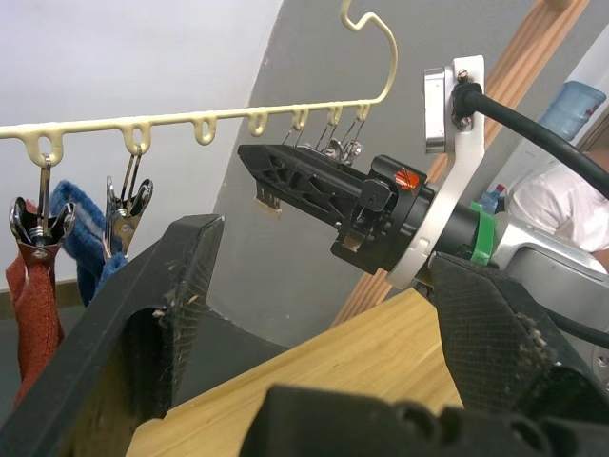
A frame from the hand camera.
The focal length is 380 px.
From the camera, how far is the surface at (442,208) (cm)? It's roughly 17.3 cm from the lens.
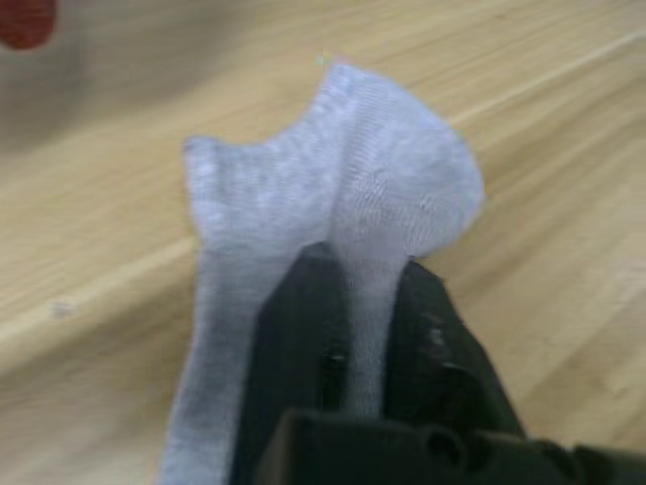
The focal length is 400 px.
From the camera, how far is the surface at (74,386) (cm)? It's roughly 10.0 cm from the lens.
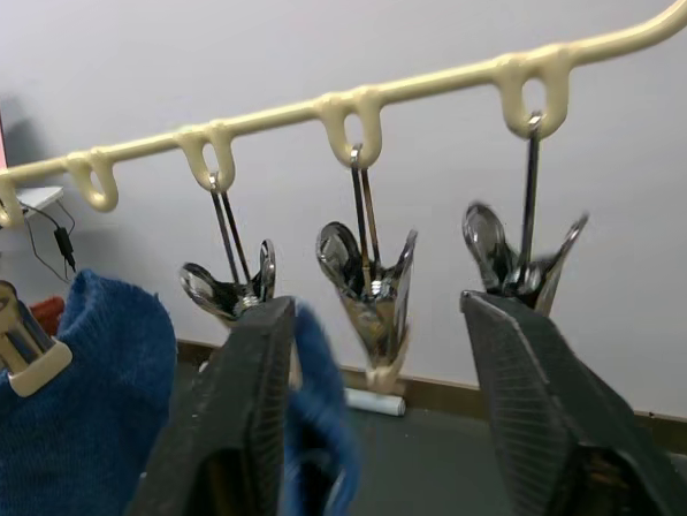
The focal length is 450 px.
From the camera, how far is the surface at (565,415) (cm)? It's roughly 6.3 cm from the lens.
